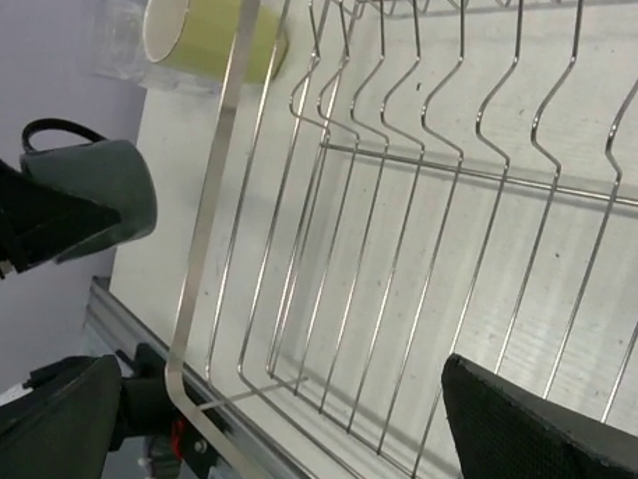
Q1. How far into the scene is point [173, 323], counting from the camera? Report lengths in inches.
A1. 24.7 inches

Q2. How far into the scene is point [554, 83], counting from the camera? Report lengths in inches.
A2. 13.0 inches

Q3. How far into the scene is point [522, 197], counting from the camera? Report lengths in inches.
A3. 13.2 inches

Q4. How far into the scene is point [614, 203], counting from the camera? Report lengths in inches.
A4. 11.7 inches

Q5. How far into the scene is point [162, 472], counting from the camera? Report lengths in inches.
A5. 23.4 inches

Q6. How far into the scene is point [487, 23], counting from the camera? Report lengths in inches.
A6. 14.5 inches

